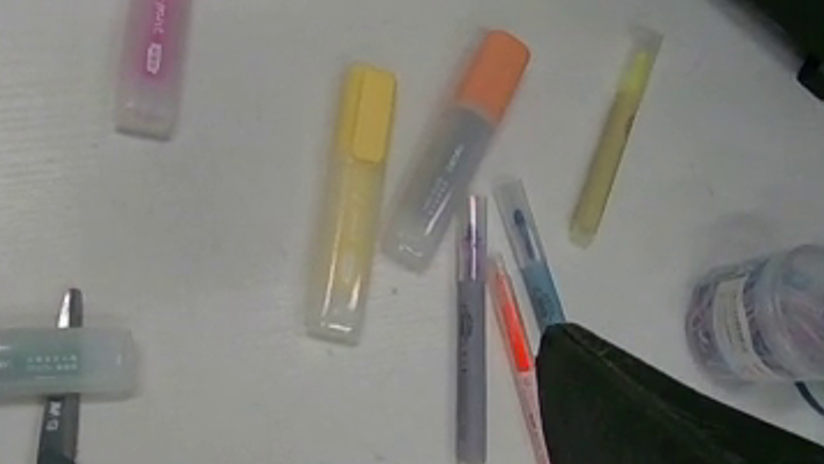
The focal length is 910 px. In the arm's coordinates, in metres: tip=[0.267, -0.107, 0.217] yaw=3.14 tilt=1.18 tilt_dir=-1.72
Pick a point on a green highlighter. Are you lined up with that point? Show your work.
Green highlighter: pixel (38, 358)
Going straight down, the gripper lands at: (101, 417)
Offset right in the picture ≈ -0.026 m
Offset up in the picture ≈ 0.018 m
Picture right, in the arm's axes = (cos(yaw), sin(yaw)) = (cos(3.14), sin(3.14)) = (-1.000, 0.002)
Picture up, in the arm's axes = (-sin(yaw), cos(yaw)) = (-0.002, -1.000)
Move = offset right × picture right + offset up × picture up = -0.026 × (-1.000, 0.002) + 0.018 × (-0.002, -1.000) = (0.026, -0.018) m
New position = tip + move = (0.267, -0.107) + (0.026, -0.018) = (0.293, -0.125) m
Distance to move = √(0.026² + (-0.018)²) = 0.032 m
Lined up (within 0.02 m)? 0.032 ≥ 0.02, so no
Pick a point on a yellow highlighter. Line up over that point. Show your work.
Yellow highlighter: pixel (365, 105)
Going straight down, the gripper lands at: (101, 417)
Offset right in the picture ≈ 0.099 m
Offset up in the picture ≈ 0.130 m
Picture right, in the arm's axes = (cos(yaw), sin(yaw)) = (cos(3.14), sin(3.14)) = (-1.000, 0.002)
Picture up, in the arm's axes = (-sin(yaw), cos(yaw)) = (-0.002, -1.000)
Move = offset right × picture right + offset up × picture up = 0.099 × (-1.000, 0.002) + 0.130 × (-0.002, -1.000) = (-0.099, -0.130) m
New position = tip + move = (0.267, -0.107) + (-0.099, -0.130) = (0.168, -0.237) m
Distance to move = √((-0.099)² + (-0.130)²) = 0.163 m
Lined up already (within 0.02 m)? 0.163 ≥ 0.02, so no
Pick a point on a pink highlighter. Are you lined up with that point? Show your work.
Pink highlighter: pixel (151, 63)
Going straight down, the gripper lands at: (101, 417)
Offset right in the picture ≈ 0.009 m
Offset up in the picture ≈ 0.136 m
Picture right, in the arm's axes = (cos(yaw), sin(yaw)) = (cos(3.14), sin(3.14)) = (-1.000, 0.002)
Picture up, in the arm's axes = (-sin(yaw), cos(yaw)) = (-0.002, -1.000)
Move = offset right × picture right + offset up × picture up = 0.009 × (-1.000, 0.002) + 0.136 × (-0.002, -1.000) = (-0.009, -0.136) m
New position = tip + move = (0.267, -0.107) + (-0.009, -0.136) = (0.258, -0.243) m
Distance to move = √((-0.009)² + (-0.136)²) = 0.136 m
Lined up (within 0.02 m)? 0.136 ≥ 0.02, so no
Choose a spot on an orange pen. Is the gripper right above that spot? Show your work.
Orange pen: pixel (511, 317)
Going straight down, the gripper lands at: (101, 417)
Offset right in the picture ≈ 0.171 m
Offset up in the picture ≈ 0.046 m
Picture right, in the arm's axes = (cos(yaw), sin(yaw)) = (cos(3.14), sin(3.14)) = (-1.000, 0.002)
Picture up, in the arm's axes = (-sin(yaw), cos(yaw)) = (-0.002, -1.000)
Move = offset right × picture right + offset up × picture up = 0.171 × (-1.000, 0.002) + 0.046 × (-0.002, -1.000) = (-0.171, -0.046) m
New position = tip + move = (0.267, -0.107) + (-0.171, -0.046) = (0.096, -0.153) m
Distance to move = √((-0.171)² + (-0.046)²) = 0.177 m
Lined up (within 0.02 m)? 0.177 ≥ 0.02, so no
